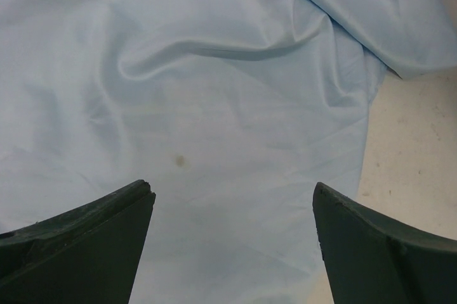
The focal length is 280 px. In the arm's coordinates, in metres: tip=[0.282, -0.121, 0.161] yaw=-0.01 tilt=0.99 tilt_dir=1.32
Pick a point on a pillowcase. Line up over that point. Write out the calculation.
Pillowcase: at (226, 145)
Spot straight below the gripper: (188, 179)
Offset right in the image ≈ 0.040 m
Offset up in the image ≈ 0.036 m
Image right, in the arm's axes = (cos(yaw), sin(yaw)) = (cos(-0.01), sin(-0.01)) = (1.000, -0.010)
Image up, in the arm's axes = (-sin(yaw), cos(yaw)) = (0.010, 1.000)
Move = offset right * image right + offset up * image up = 0.040 * (1.000, -0.010) + 0.036 * (0.010, 1.000) = (0.040, 0.036) m
New position = tip + move = (0.282, -0.121) + (0.040, 0.036) = (0.322, -0.085) m
Distance to move = sqrt(0.040^2 + 0.036^2) = 0.054 m
Lined up before moving (within 0.02 m)? 0.054 >= 0.02, so no
